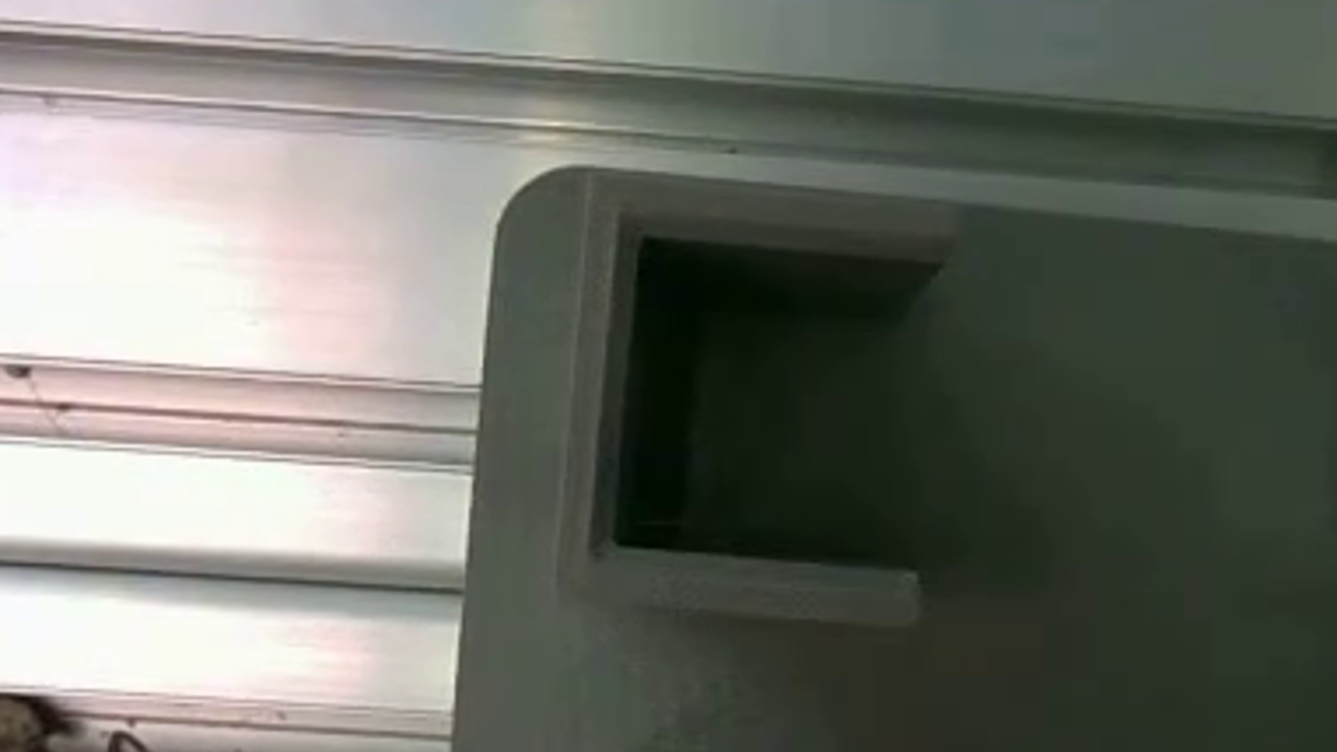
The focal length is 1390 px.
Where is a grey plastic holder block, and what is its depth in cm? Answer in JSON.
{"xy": [736, 306], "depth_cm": 15.8}
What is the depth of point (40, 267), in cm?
16.6
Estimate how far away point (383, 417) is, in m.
0.17
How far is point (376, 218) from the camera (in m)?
0.17
